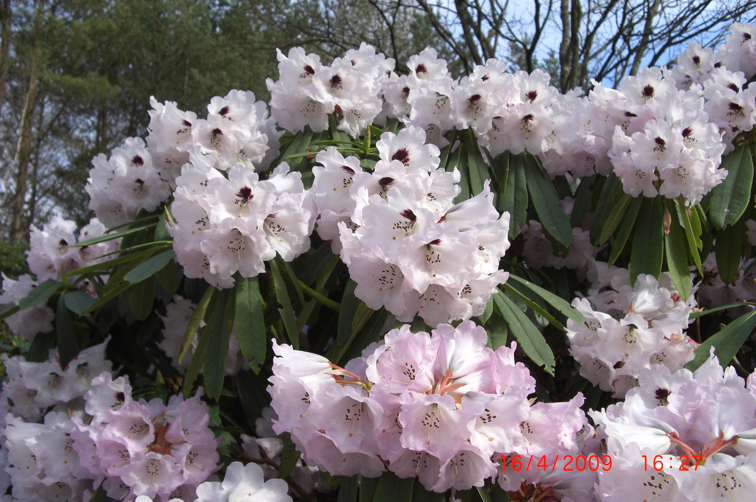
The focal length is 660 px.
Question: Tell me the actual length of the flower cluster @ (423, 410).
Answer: 299 mm

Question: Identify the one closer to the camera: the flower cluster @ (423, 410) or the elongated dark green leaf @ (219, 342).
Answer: the flower cluster

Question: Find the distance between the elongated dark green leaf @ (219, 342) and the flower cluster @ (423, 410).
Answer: 308 mm

